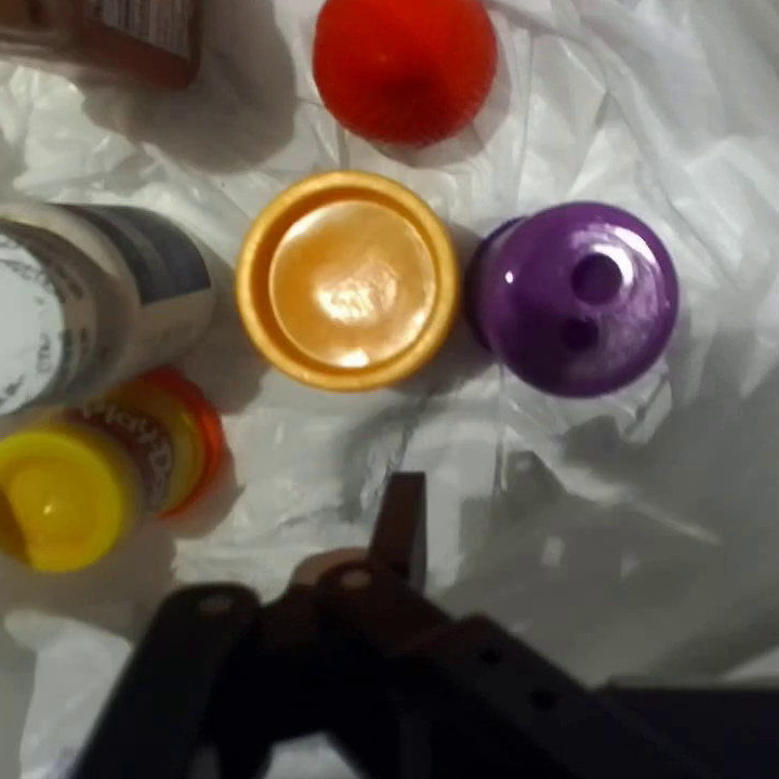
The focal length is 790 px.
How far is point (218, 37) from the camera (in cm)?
21.4
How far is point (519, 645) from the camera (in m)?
0.094
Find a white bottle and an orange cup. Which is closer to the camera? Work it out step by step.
White bottle: pixel (36, 299), depth ≈ 15.3 cm
Orange cup: pixel (348, 258), depth ≈ 17.9 cm
Depths: 15.3 < 17.9
Answer: white bottle
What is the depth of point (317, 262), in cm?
18.0
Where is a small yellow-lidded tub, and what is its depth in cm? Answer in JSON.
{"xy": [114, 463], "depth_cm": 19.6}
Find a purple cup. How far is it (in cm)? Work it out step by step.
Position in the image: (570, 274)
Opposite edges: (476, 334), (674, 271)
Apparent size = √((674 − 476)² + (334 − 271)²) = 208 px
Actual size ≈ 4.7 cm
Distance = focal length × actual size ÷ apparent size = 790 × 4.7 ÷ 208 = 17.9 cm
